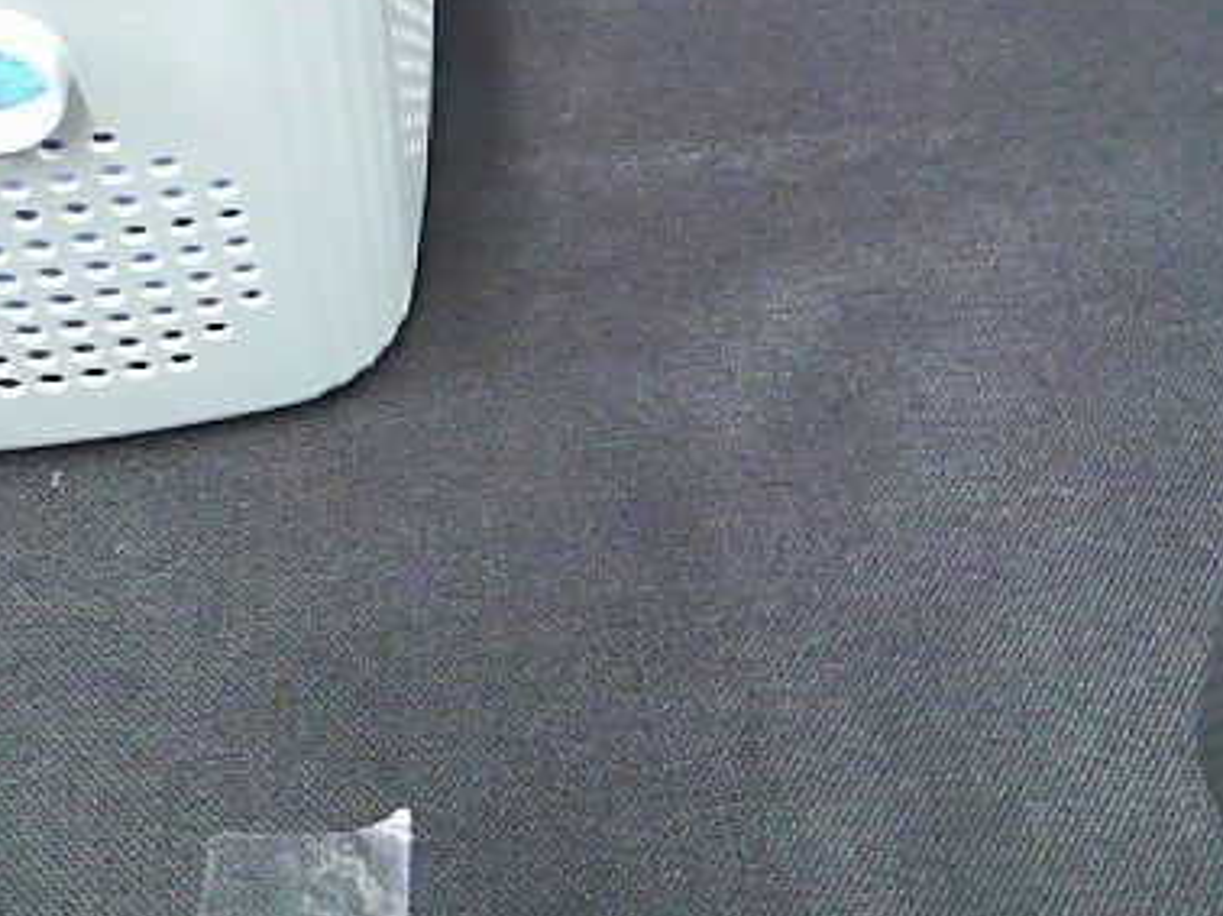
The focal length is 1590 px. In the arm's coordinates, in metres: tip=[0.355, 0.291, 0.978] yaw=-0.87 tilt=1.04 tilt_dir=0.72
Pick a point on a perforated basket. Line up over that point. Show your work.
Perforated basket: pixel (166, 244)
Spot straight below the gripper: below the picture
Offset right in the picture ≈ -0.092 m
Offset up in the picture ≈ 0.170 m
Picture right, in the arm's axes = (cos(yaw), sin(yaw)) = (cos(-0.87), sin(-0.87)) = (0.645, -0.764)
Picture up, in the arm's axes = (-sin(yaw), cos(yaw)) = (0.764, 0.645)
Move = offset right × picture right + offset up × picture up = -0.092 × (0.645, -0.764) + 0.170 × (0.764, 0.645) = (0.071, 0.180) m
Goal = tip + move = (0.355, 0.291) + (0.071, 0.180) = (0.426, 0.471) m
Distance to move = √(0.071² + 0.180²) = 0.193 m
Lined up before moving (within 0.02 m)? 0.193 ≥ 0.02, so no
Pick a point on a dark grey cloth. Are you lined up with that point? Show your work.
Dark grey cloth: pixel (1027, 140)
Spot straight below the gripper: below the picture
Offset right in the picture ≈ 0.135 m
Offset up in the picture ≈ 0.273 m
Picture right, in the arm's axes = (cos(yaw), sin(yaw)) = (cos(-0.87), sin(-0.87)) = (0.645, -0.764)
Picture up, in the arm's axes = (-sin(yaw), cos(yaw)) = (0.764, 0.645)
Move = offset right × picture right + offset up × picture up = 0.135 × (0.645, -0.764) + 0.273 × (0.764, 0.645) = (0.296, 0.073) m
Goal = tip + move = (0.355, 0.291) + (0.296, 0.073) = (0.651, 0.364) m
Distance to move = √(0.296² + 0.073²) = 0.305 m
Lined up (within 0.02 m)? 0.305 ≥ 0.02, so no
